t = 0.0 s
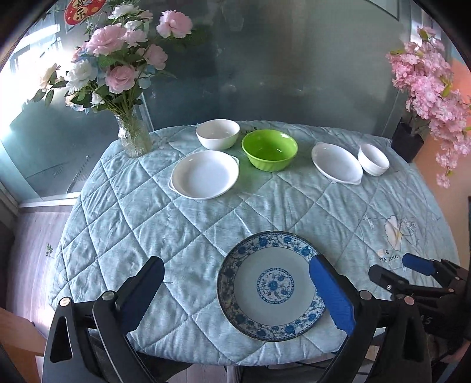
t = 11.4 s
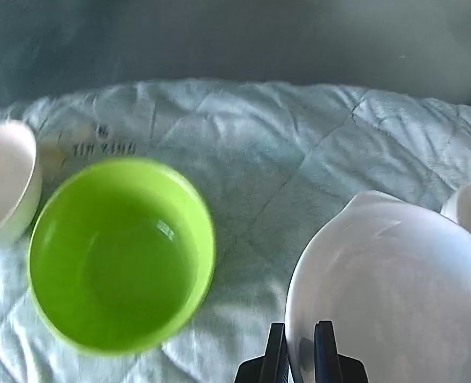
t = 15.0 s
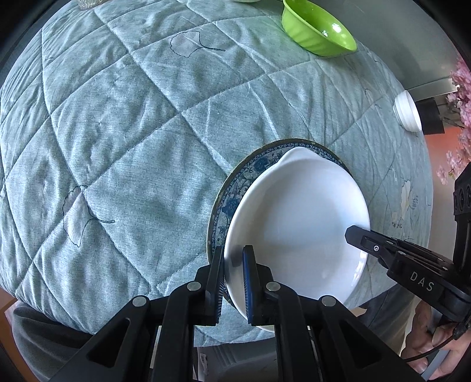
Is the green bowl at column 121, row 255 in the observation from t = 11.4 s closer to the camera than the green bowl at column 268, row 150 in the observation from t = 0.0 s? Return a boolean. True
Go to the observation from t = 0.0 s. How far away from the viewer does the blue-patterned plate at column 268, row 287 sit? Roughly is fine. 26 cm
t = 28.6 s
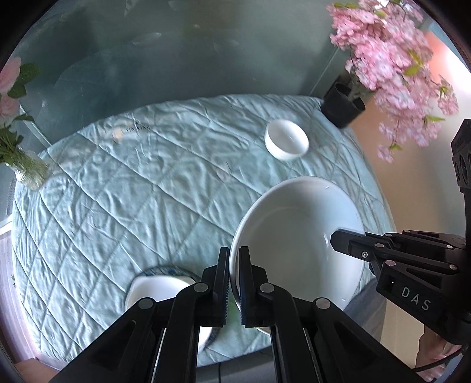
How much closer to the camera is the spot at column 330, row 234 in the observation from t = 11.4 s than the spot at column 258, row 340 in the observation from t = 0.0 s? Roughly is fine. 8 cm
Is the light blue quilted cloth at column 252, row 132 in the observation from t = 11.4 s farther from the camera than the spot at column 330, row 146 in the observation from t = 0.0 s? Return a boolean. False
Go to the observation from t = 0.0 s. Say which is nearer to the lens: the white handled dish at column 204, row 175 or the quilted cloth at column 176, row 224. The quilted cloth
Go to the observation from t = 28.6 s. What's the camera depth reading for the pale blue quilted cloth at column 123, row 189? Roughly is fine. 32 cm
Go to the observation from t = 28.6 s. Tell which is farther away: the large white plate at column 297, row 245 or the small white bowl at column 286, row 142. The small white bowl
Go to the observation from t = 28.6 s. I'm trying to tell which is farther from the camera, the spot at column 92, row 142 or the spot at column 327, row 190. The spot at column 92, row 142
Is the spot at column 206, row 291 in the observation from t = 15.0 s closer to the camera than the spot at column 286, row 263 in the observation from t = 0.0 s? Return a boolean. True
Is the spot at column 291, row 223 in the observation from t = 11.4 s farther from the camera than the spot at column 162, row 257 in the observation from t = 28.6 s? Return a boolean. False
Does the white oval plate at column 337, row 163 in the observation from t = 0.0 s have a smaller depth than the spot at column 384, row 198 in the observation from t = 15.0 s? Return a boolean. False
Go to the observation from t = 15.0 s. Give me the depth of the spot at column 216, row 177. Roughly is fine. 14 cm
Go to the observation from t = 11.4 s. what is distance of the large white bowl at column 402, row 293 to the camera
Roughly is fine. 13 cm
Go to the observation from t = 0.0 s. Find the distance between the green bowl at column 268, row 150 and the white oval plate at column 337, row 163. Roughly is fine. 19 cm
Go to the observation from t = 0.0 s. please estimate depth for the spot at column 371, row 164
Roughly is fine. 35 cm
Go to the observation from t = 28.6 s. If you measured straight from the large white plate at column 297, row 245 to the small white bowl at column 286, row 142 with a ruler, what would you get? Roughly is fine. 33 cm
